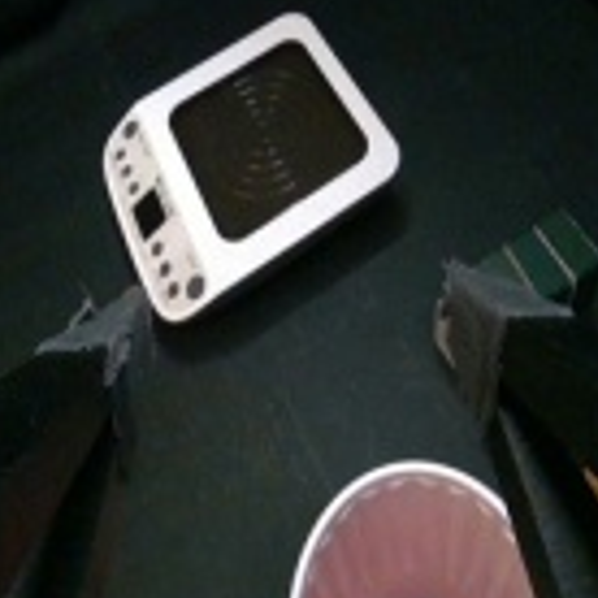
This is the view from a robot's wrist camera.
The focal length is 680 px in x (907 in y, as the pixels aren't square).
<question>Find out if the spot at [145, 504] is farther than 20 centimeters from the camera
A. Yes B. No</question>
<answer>A</answer>
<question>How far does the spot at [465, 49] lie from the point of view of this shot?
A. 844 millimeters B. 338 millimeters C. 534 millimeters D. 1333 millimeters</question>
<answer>C</answer>
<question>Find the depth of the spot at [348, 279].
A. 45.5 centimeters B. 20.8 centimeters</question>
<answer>A</answer>
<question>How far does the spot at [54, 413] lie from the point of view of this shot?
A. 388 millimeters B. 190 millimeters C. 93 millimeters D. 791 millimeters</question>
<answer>C</answer>
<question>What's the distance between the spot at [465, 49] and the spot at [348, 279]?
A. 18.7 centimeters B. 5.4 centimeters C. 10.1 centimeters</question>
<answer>A</answer>
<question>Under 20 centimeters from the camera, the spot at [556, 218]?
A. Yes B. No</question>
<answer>B</answer>
